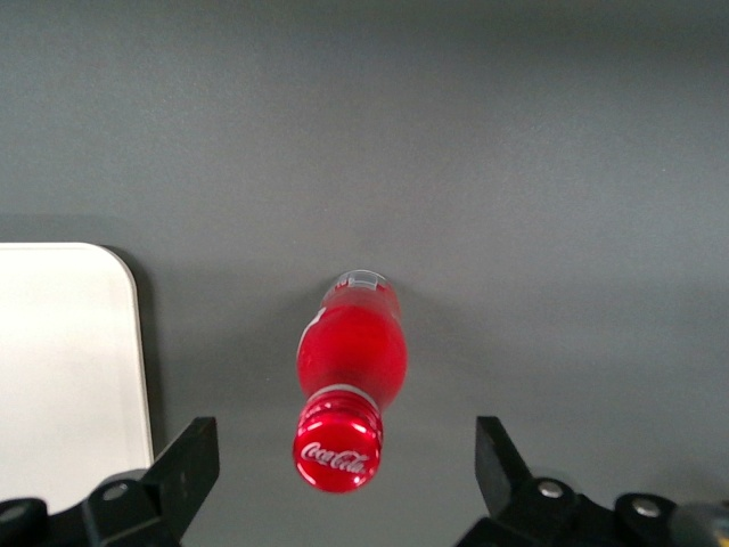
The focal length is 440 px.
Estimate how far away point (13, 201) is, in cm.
28.7
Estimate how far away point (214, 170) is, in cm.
28.7
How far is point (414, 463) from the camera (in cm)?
32.2
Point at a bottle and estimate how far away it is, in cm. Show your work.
Pixel: (353, 352)
Endpoints: (298, 379), (401, 384)
Span in pixels = √((401 - 298)² + (384 - 379)²) = 103 px
Physical span ≈ 4.4 cm
Depth = focal length · physical span / span in pixels = 440 · 4.4 / 103 = 18.8 cm
